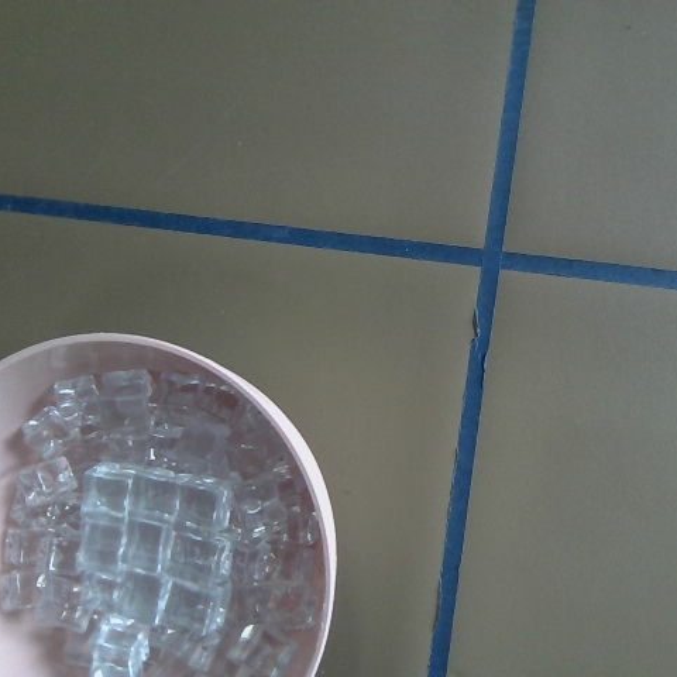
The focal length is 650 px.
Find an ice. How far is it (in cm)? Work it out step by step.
Location: (43, 483)
Opposite edges: (22, 492), (71, 472)
Span in pixels = √((71 - 22)² + (492 - 472)²) = 53 px
True span ≈ 2.6 cm
Depth = focal length · true span / span in pixels = 650 · 2.6 / 53 = 31.9 cm
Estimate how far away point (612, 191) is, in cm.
35.6
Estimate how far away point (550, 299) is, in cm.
35.8
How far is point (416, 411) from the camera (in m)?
0.364
